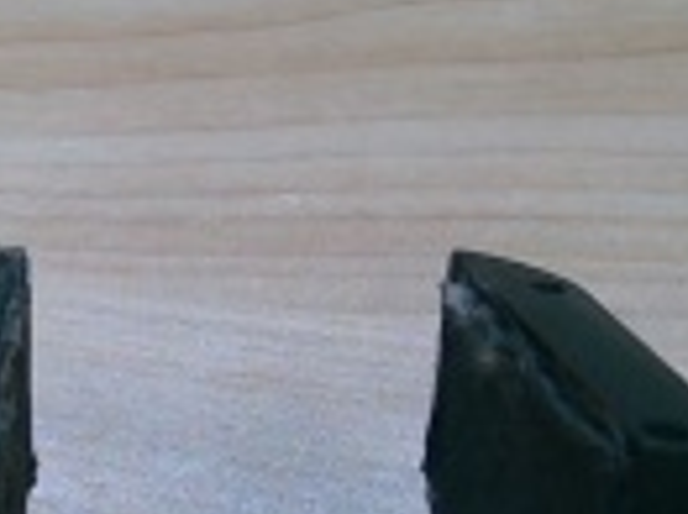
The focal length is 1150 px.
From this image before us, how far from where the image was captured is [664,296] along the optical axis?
0.151 metres

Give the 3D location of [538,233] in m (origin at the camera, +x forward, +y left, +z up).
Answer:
(0.156, -0.024, 0.003)

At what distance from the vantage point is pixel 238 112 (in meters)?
0.166

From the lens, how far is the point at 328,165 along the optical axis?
161 mm

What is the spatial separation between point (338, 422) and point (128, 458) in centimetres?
2.5

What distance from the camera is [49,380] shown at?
0.449 ft

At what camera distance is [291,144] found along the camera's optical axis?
163mm

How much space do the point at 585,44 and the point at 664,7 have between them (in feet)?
0.050

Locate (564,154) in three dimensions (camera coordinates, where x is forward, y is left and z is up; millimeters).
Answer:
(165, -29, 14)

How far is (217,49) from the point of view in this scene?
174mm

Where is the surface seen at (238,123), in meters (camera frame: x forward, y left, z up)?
(0.165, 0.016, 0.019)

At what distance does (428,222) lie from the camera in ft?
0.512

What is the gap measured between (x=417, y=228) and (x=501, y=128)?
0.072ft

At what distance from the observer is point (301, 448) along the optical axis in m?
0.134

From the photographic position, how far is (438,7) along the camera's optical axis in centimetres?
18.2
